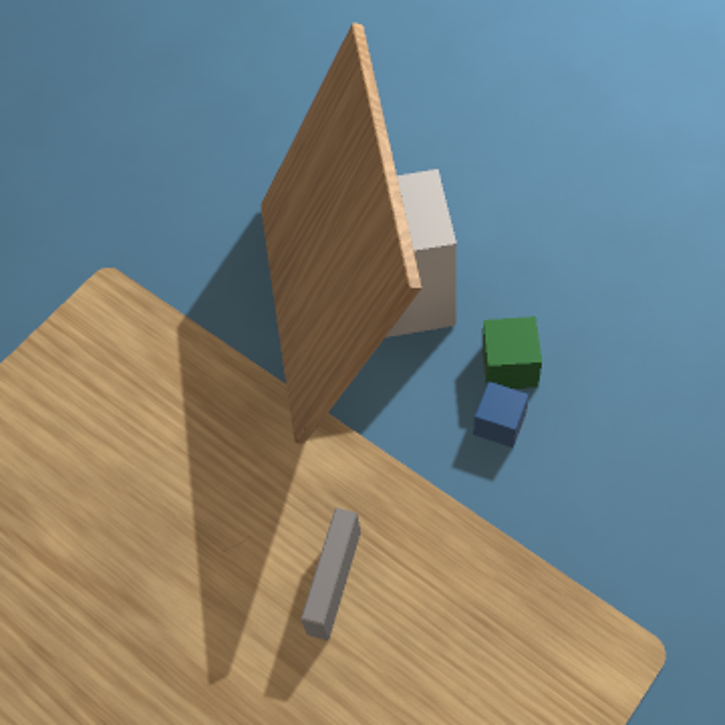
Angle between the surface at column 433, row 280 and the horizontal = 90°
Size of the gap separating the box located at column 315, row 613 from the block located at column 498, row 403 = 8 centimetres
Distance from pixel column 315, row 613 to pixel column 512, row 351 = 17 centimetres
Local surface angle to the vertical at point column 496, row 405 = 90°
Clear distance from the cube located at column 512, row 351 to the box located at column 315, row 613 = 10 centimetres
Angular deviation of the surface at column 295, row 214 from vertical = 27°
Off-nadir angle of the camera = 29°
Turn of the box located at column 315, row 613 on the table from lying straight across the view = 74°
